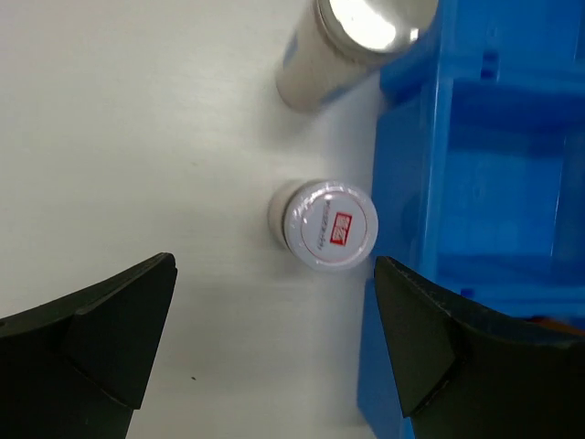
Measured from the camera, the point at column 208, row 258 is 31 centimetres away.
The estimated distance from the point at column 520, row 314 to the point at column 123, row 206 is 31 centimetres.
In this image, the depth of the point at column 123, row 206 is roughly 30 centimetres.
